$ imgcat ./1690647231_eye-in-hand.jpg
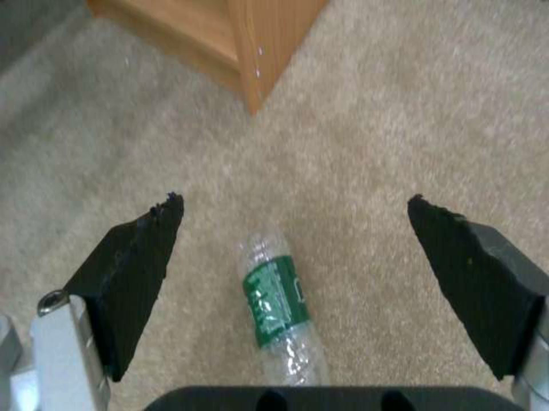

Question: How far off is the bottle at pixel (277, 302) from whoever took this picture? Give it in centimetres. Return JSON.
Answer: {"result_cm": 26.3}

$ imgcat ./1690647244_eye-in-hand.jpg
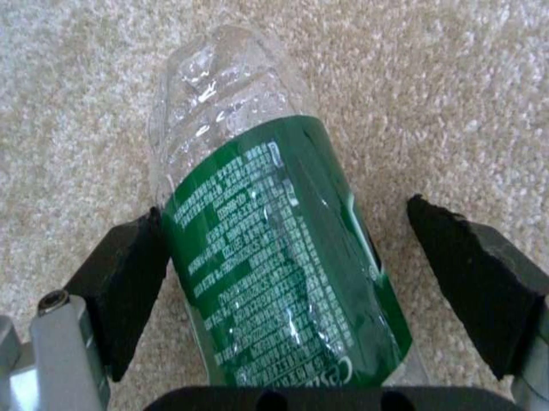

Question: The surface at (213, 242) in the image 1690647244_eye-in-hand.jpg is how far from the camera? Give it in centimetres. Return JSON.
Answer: {"result_cm": 9.0}

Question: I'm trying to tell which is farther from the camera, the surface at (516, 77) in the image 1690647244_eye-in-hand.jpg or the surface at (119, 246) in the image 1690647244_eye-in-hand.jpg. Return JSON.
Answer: {"result": "surface at (516, 77) in the image 1690647244_eye-in-hand.jpg"}

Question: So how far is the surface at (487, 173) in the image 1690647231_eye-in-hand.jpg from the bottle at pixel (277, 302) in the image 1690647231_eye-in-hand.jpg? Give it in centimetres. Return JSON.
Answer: {"result_cm": 29.2}

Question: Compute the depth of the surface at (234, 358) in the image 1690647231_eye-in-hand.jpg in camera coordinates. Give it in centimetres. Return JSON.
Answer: {"result_cm": 29.7}

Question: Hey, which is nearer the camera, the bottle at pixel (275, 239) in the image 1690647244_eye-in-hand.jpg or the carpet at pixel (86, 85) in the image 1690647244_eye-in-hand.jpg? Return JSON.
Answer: {"result": "bottle"}

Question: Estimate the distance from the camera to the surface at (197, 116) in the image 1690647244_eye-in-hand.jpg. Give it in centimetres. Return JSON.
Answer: {"result_cm": 10.1}

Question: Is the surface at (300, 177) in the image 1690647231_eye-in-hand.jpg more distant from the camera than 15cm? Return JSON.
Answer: {"result": true}

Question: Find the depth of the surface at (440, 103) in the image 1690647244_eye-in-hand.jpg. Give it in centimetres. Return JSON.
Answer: {"result_cm": 13.1}

